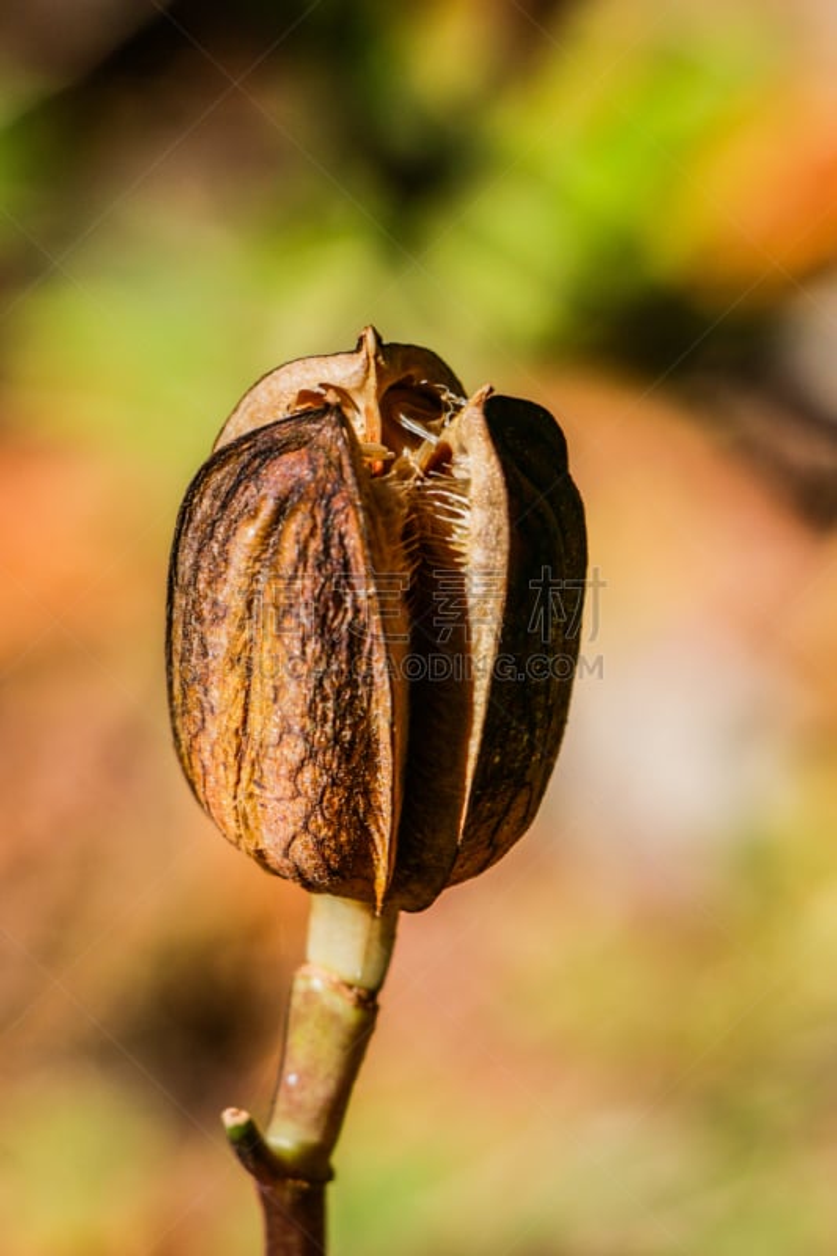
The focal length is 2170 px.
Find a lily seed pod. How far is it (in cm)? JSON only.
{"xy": [376, 620], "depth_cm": 15.2}
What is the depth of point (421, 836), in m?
0.161
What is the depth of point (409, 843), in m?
0.162
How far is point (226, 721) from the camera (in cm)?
15.9
